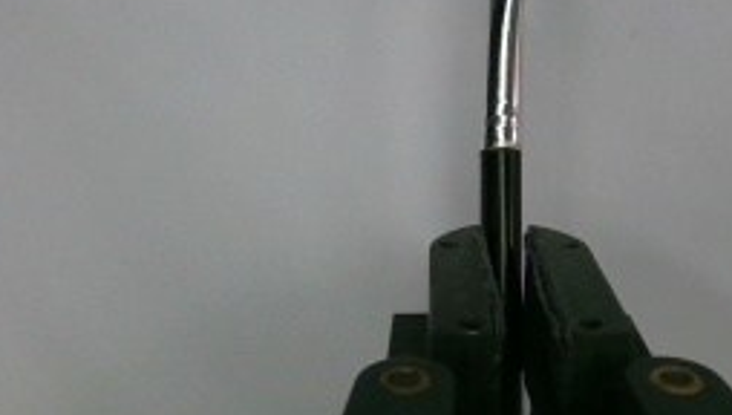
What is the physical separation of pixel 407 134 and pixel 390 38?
24mm

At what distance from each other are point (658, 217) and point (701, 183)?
13 millimetres

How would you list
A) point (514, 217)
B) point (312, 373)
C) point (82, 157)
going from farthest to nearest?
1. point (82, 157)
2. point (312, 373)
3. point (514, 217)

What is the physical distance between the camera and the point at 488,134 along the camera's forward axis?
3.61 inches

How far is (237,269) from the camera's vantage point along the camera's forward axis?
131 mm

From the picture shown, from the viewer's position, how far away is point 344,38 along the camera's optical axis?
0.145m

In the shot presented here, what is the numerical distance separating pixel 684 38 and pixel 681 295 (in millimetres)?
59

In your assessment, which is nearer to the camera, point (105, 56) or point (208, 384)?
point (208, 384)

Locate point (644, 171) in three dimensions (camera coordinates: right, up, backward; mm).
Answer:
(59, 8, -127)

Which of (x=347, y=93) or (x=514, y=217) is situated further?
(x=347, y=93)

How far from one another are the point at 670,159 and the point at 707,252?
2.1 centimetres

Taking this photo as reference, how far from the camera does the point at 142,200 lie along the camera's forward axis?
138 mm

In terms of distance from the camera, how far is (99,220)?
0.453 feet

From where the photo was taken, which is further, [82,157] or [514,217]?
[82,157]

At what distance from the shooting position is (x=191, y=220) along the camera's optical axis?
0.445 ft

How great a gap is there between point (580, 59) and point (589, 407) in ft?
0.299

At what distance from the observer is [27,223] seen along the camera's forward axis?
14.0cm

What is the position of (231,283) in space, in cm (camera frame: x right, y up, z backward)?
(-2.6, -1.6, -13.0)

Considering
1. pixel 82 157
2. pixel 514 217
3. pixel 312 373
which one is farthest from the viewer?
pixel 82 157

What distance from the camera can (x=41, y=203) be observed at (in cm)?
14.1

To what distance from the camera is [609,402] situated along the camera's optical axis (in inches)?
2.71

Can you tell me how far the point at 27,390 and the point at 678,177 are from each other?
0.451ft

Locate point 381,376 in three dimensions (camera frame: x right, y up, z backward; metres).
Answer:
(0.002, -0.019, -0.070)
